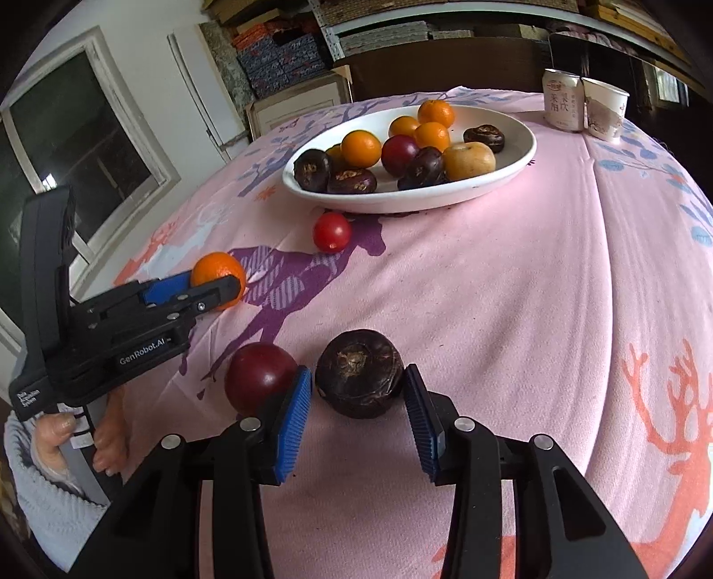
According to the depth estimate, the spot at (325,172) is 21.1 centimeters from the camera.
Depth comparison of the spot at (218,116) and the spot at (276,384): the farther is the spot at (218,116).
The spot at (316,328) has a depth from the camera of 16.3 centimeters.
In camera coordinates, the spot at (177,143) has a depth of 96.1 centimeters.
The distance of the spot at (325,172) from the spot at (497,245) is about 14.7 centimeters.
